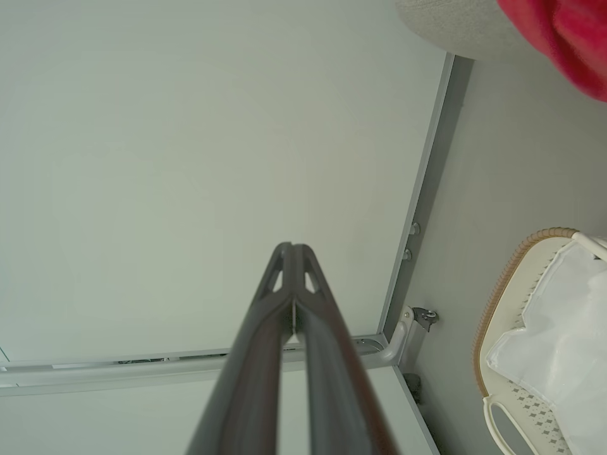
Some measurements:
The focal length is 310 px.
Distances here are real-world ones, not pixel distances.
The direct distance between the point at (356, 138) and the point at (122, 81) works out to 49 centimetres.
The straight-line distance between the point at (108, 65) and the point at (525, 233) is 82 centimetres.
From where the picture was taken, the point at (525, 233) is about 57 centimetres away.
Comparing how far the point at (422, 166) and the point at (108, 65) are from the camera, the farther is the point at (422, 166).
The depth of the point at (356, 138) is 70 centimetres.
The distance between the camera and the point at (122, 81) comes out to 56 centimetres.
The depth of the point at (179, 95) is 59 centimetres.
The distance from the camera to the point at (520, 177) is 58 centimetres.
